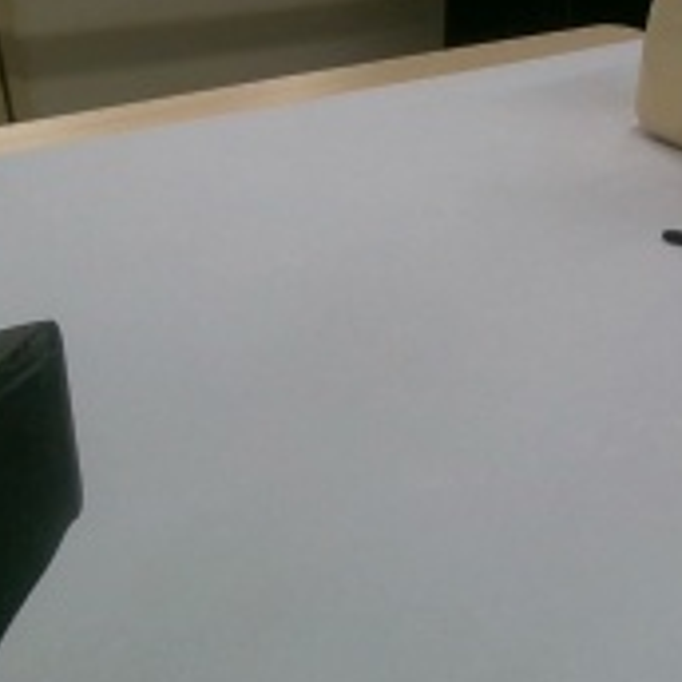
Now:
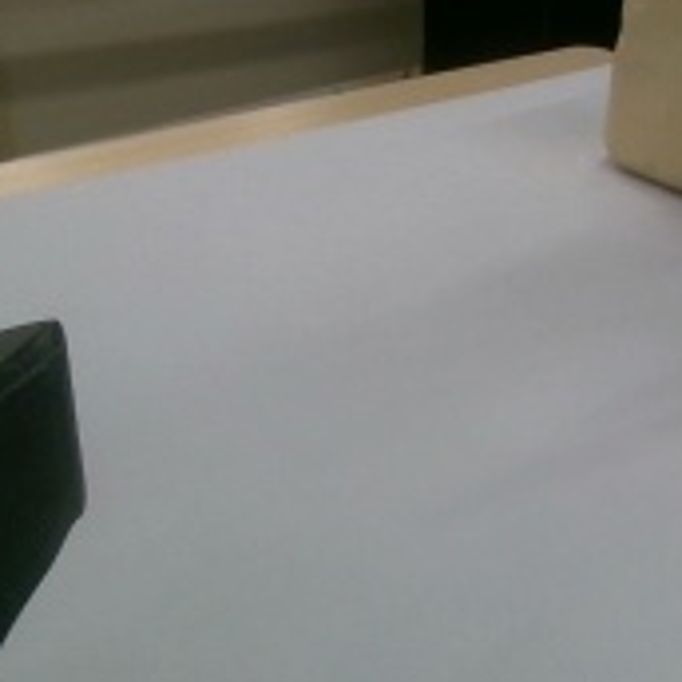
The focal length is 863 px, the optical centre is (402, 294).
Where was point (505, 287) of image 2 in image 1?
[536, 245]
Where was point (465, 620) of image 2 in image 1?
[500, 562]
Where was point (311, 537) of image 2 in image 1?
[339, 478]
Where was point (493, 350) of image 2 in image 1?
[524, 305]
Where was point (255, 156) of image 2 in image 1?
[280, 117]
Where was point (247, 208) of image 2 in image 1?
[272, 165]
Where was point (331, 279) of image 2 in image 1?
[357, 233]
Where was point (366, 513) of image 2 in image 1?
[396, 456]
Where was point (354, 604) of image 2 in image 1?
[385, 543]
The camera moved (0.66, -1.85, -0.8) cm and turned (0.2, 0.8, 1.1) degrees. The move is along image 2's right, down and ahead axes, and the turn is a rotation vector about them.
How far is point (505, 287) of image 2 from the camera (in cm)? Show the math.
In image 1: (536, 245)
Lens distortion: small
Without the rotation = (536, 245) rotated by (-0.2, -0.8, -1.1) degrees = (523, 246)
Shift in y = 246 - 287 = -41 px
Pixels from centre = 246 - 294 = -48 px
Depth = (focal length * move down - pixels from centre * move ahead) / shift = (863 * (-1.85) - (-48) * (-0.8)) / (-41) = (-1596.55 - 38.4) / (-41) = -1634.95 / (-41) = 39.9 cm
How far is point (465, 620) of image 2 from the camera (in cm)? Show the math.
In image 1: (500, 562)
Lens distortion: small
Without the rotation = (500, 562) rotated by (-0.2, -0.8, -1.1) degrees = (493, 563)
Shift in y = 563 - 620 = -57 px
Pixels from centre = 563 - 294 = 269 px
Depth = (focal length * move down - pixels from centre * move ahead) / shift = (863 * (-1.85) - 269 * (-0.8)) / (-57) = (-1596.55 - (-215.2)) / (-57) = -1381.35 / (-57) = 24.2 cm
